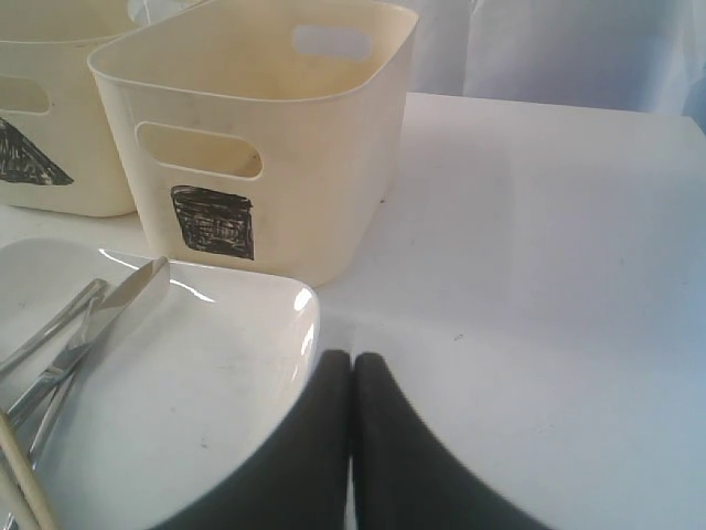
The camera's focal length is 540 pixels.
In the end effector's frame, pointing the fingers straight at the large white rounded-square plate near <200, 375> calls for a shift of 87 mm left and 115 mm down.
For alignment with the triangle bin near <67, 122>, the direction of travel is left.
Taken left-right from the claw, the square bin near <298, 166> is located 28 mm left.
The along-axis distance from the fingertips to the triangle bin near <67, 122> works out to 287 mm.
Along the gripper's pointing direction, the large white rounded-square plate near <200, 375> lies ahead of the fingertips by 173 mm.
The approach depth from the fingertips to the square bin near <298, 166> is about 210 mm.
